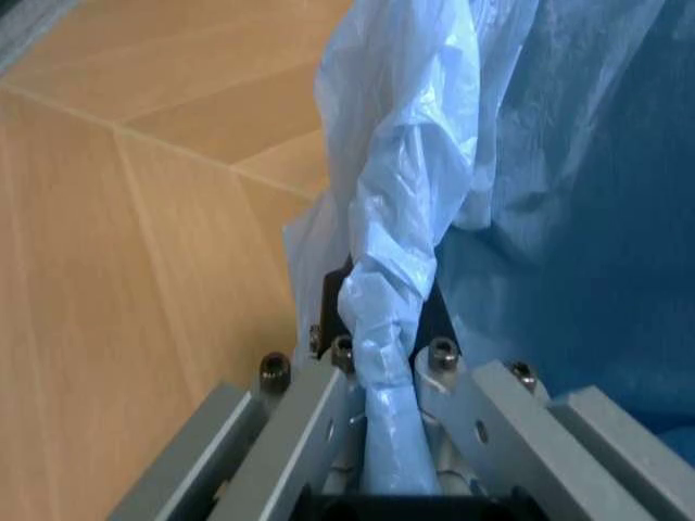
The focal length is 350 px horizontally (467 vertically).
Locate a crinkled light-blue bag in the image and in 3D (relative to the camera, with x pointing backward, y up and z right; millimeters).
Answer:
[565, 218], at (-204, 20, 129)

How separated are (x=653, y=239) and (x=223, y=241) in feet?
1.512

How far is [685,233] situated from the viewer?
17.3 cm

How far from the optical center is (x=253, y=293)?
470 millimetres

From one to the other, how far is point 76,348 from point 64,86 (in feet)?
1.281

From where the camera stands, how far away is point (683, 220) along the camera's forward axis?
0.171 meters

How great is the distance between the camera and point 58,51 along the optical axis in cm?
62.1

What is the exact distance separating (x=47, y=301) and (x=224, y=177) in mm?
256

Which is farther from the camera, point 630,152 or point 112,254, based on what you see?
point 112,254

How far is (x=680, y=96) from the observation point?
6.07 inches

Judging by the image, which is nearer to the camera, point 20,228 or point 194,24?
point 20,228

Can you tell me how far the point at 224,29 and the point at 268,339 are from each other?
1.749 ft

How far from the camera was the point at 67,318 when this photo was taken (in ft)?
1.362

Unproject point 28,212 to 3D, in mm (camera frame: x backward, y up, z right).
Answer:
(-474, 52, -435)

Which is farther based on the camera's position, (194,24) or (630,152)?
(194,24)

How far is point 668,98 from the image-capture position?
0.157 metres

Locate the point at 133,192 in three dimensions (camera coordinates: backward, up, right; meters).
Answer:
(-0.508, 0.077, -0.312)

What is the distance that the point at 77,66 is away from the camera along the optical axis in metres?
0.612
